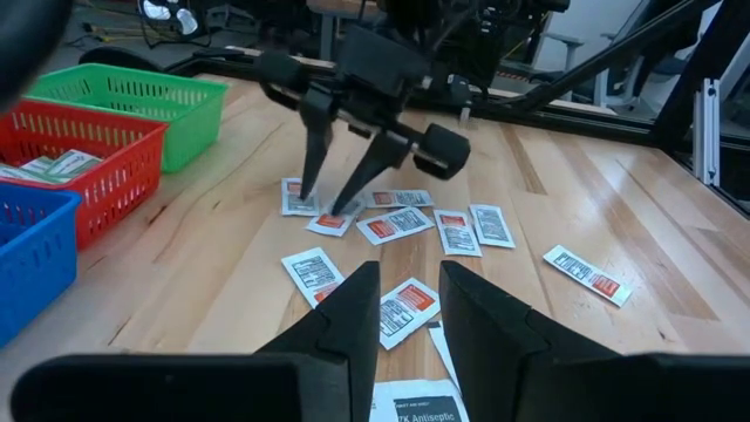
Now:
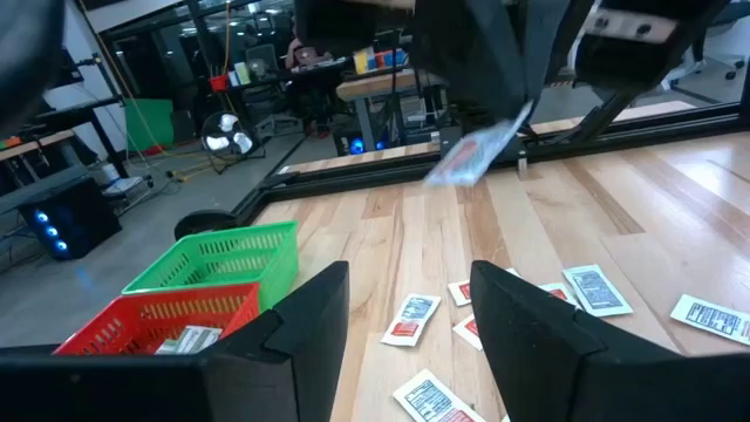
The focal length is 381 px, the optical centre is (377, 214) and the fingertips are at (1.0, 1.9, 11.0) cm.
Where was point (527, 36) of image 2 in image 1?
out of view
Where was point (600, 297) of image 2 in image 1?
[493, 230]
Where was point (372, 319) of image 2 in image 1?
[279, 198]
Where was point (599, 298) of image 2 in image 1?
[492, 231]
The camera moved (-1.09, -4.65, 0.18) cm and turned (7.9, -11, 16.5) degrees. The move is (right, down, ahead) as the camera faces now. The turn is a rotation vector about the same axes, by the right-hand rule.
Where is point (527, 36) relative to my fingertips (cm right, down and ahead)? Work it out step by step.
In image 1: out of view, so can't triangulate
Estimated depth ≈ 13.2 cm
Right of the camera = (x − centre x) × depth / focal length = (527 − 377) × 13.2 / 381 = 5.2 cm
Down from the camera = (y − centre y) × depth / focal length = (36 − 214) × 13.2 / 381 = -6.2 cm
From the fingertips = (right, down, depth) − fingertips = (5.2, -6.2, 13.2) − (1.0, 1.9, 11.0) = (4.2, -8.1, 2.2) cm
Would closing now pinch that exact spot? no
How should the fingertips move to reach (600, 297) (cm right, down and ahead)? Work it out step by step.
In image 1: (493, 230)
Lens distortion: small
With the camera's turn undone = (493, 230) rotated by (-7.9, 11, -16.5) degrees = (587, 238)
Parallax in y = 238 − 297 = -59 px
Pixels from centre = 238 − 214 = 24 px
Depth = (focal length × move down − pixels from centre × move ahead) / parallax = (381 × (-4.65) − 24 × 0.18) / (-59) = (-1771.65 − 4.32) / (-59) = -1775.97 / (-59) = 30.1 cm
Right of the camera ≈ 17.9 cm
Down from the camera ≈ 6.6 cm
From the fingertips = (right, down, depth) − fingertips = (17.9, 6.6, 30.1) − (1.0, 1.9, 11.0) = (16.9, 4.7, 19.1) cm
Would closing now pinch that exact spot? no
